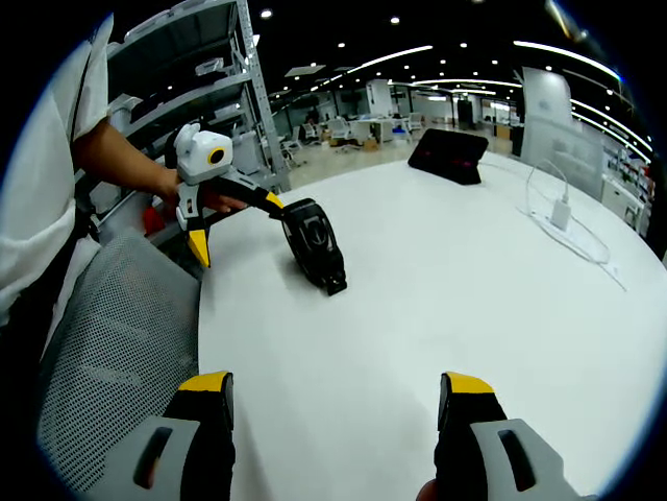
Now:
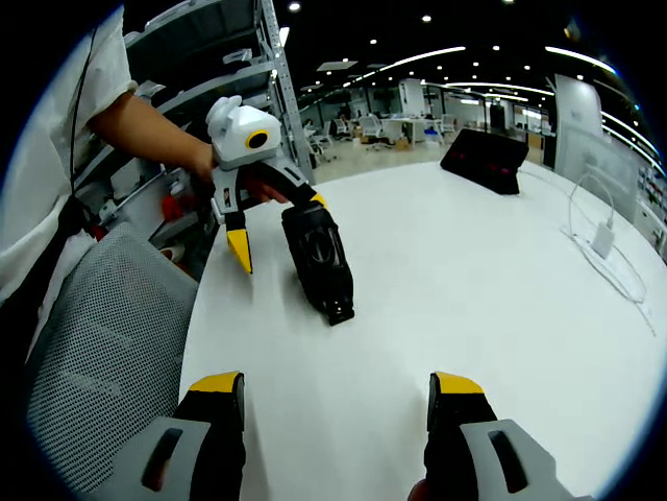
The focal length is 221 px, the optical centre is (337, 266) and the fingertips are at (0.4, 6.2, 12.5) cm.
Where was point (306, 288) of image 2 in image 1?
[305, 268]
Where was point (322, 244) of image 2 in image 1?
[319, 230]
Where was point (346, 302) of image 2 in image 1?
[339, 276]
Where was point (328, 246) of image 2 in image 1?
[323, 232]
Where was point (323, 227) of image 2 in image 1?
[318, 217]
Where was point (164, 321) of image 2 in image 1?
[174, 315]
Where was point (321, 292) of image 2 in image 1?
[318, 270]
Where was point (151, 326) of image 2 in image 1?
[162, 319]
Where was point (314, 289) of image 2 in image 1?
[312, 268]
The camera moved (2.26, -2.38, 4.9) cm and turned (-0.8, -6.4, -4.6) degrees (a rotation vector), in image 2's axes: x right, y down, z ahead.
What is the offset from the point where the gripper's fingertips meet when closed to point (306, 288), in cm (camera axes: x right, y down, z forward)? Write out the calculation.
In image 1: (305, 268)
Lens distortion: small
With the camera's turn undone = (305, 268) rotated by (0.8, 6.4, 4.6) degrees = (330, 263)
Shift in y = 263 - 288 = -25 px
Pixels from centre = 263 - 266 = -3 px
Depth = (focal length × move down - pixels from centre × move ahead) / shift = (221 × (-2.38) - (-3) × 4.9) / (-25) = (-525.98 - (-14.7)) / (-25) = -511.28 / (-25) = 20.5 cm
Right of the camera = (x - centre x) × depth / focal length = (306 - 337) × 20.5 / 221 = -2.9 cm
Down from the camera = (y - centre y) × depth / focal length = (288 - 266) × 20.5 / 221 = 2.0 cm
Offset = (right, down, depth) - fingertips = (-2.9, 2.0, 20.5) - (0.4, 6.2, 12.5) = (-3.3, -4.2, 8.0) cm
Between the fingers? no
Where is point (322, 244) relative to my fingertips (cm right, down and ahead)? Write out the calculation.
In image 1: (319, 230)
Lens distortion: small
With the camera's turn undone = (319, 230) rotated by (0.8, 6.4, 4.6) degrees = (347, 227)
Shift in x = 347 - 322 = 25 px
Pixels from centre = 347 - 337 = 10 px
Depth = (focal length × move right - pixels from centre × move ahead) / shift = (221 × 2.26 - 10 × 4.9) / 25 = (499.46 - 49) / 25 = 450.46 / 25 = 18.0 cm
Right of the camera = (x - centre x) × depth / focal length = (322 - 337) × 18.0 / 221 = -1.2 cm
Down from the camera = (y - centre y) × depth / focal length = (244 - 266) × 18.0 / 221 = -1.8 cm
Offset = (right, down, depth) - fingertips = (-1.2, -1.8, 18.0) - (0.4, 6.2, 12.5) = (-1.6, -8.0, 5.5) cm
Between the fingers? no
